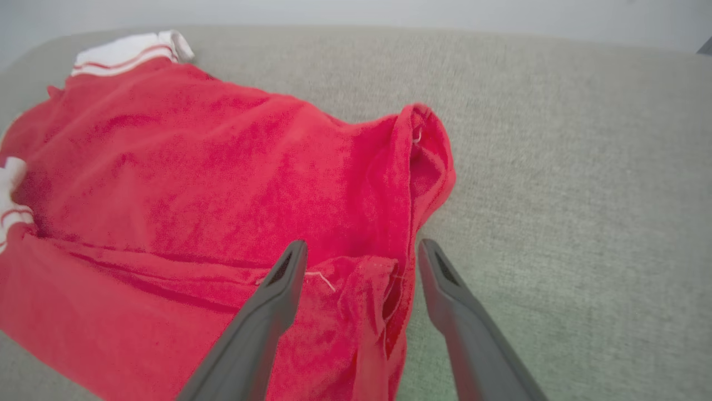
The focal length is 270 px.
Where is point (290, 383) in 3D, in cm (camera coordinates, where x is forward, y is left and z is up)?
(12.2, 3.0, -8.3)

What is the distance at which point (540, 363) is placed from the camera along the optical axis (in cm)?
12.4

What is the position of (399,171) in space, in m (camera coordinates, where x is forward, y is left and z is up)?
(0.140, -0.022, 0.014)

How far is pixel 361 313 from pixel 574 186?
0.463 ft

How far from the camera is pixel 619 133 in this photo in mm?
169

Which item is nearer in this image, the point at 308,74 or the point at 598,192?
the point at 598,192

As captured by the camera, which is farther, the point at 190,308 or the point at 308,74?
the point at 308,74

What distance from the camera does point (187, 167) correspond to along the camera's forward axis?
0.595 ft

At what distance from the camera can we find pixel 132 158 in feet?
0.623

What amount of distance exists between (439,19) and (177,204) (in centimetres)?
37.2

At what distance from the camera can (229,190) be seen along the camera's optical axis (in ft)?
0.563

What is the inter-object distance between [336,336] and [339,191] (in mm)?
72

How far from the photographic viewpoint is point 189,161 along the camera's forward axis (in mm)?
182

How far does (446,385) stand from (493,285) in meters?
0.053

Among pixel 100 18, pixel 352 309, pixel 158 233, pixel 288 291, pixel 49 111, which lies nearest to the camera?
pixel 288 291

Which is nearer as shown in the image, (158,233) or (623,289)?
(623,289)

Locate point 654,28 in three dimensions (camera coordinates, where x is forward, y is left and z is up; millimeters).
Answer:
(302, -354, 202)

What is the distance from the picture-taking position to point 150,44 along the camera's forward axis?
243mm

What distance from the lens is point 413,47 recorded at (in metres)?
0.234

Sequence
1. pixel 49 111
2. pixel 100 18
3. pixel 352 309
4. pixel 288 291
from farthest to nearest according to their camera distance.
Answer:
1. pixel 100 18
2. pixel 49 111
3. pixel 352 309
4. pixel 288 291

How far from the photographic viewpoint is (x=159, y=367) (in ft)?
0.434

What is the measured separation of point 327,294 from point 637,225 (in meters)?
0.169

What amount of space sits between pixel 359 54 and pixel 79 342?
0.908 feet
